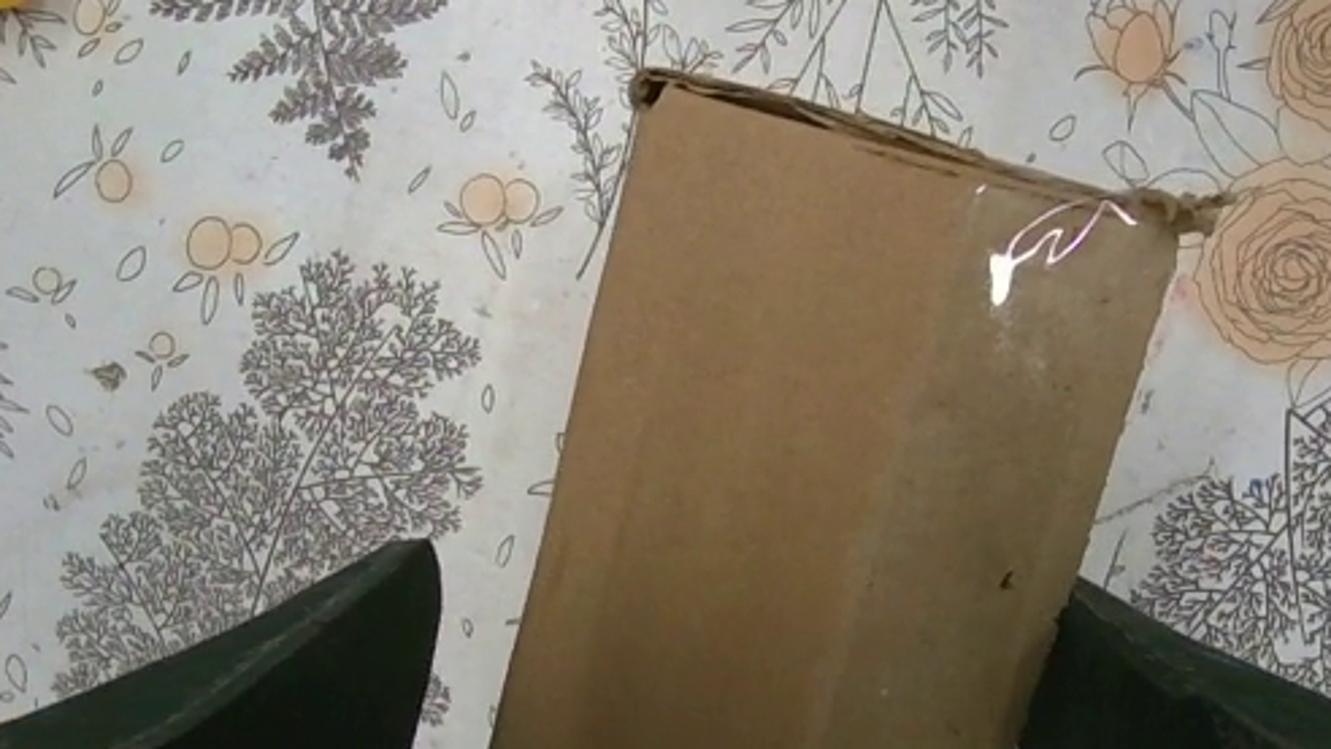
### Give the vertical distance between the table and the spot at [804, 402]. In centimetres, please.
10.3 cm.

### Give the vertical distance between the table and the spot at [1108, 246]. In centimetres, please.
10.3 cm.

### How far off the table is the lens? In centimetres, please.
22.0 cm.

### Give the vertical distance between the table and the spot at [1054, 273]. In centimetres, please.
10.3 cm.

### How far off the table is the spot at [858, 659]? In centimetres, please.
10.3 cm.

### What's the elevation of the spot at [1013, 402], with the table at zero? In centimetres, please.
10.3 cm.

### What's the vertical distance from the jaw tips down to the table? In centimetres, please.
7.5 cm.

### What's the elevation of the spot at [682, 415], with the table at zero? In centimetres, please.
10.3 cm.

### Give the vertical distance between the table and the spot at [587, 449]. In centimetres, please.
10.2 cm.

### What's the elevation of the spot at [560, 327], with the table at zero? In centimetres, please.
0.0 cm.

